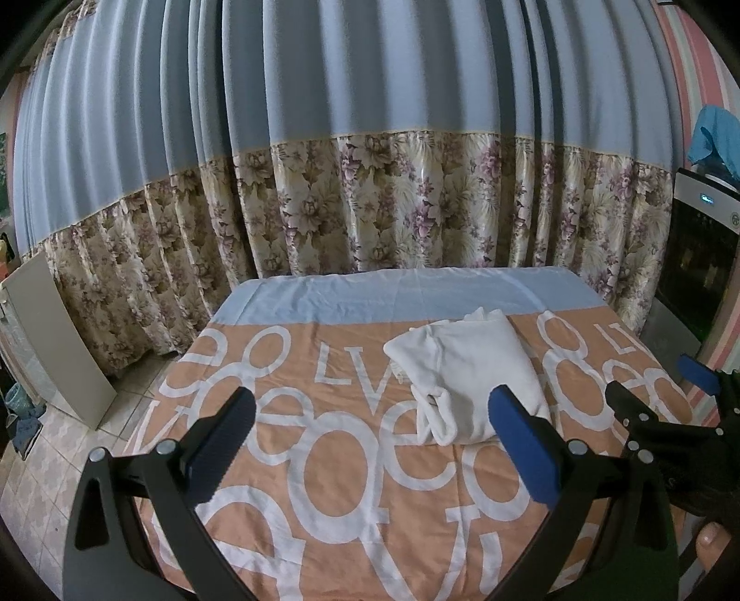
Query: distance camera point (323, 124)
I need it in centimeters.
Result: 78.5 centimeters
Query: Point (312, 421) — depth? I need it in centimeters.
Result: 38.7 centimeters
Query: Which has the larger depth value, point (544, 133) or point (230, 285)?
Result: point (230, 285)
